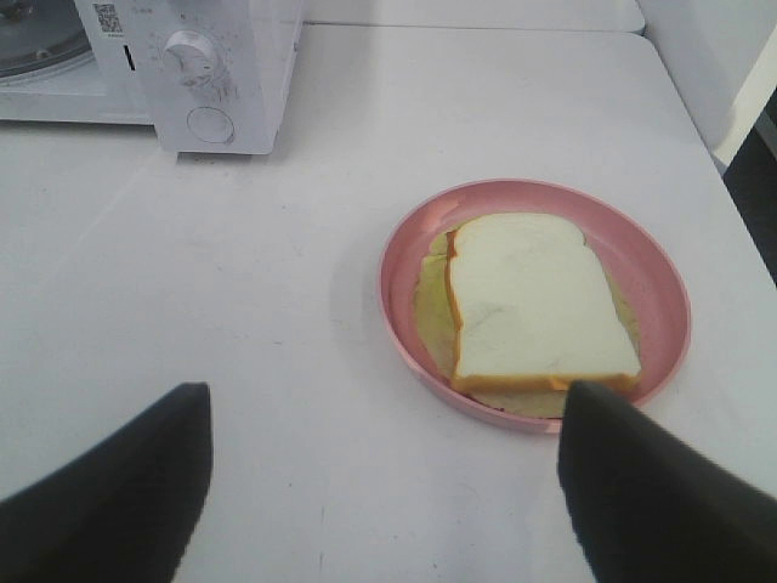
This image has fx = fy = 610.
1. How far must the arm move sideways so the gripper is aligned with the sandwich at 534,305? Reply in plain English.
From here, 0.10 metres to the right.
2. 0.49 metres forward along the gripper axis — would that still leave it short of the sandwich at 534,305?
No
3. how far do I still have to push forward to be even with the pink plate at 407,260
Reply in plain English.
It's 0.32 metres.
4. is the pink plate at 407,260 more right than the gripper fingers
Yes
